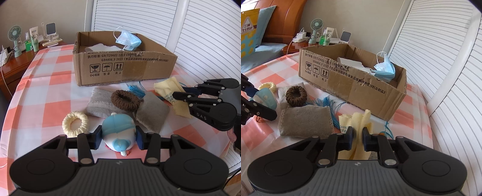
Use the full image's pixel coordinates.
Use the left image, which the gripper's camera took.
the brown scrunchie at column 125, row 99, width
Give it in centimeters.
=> 4.9
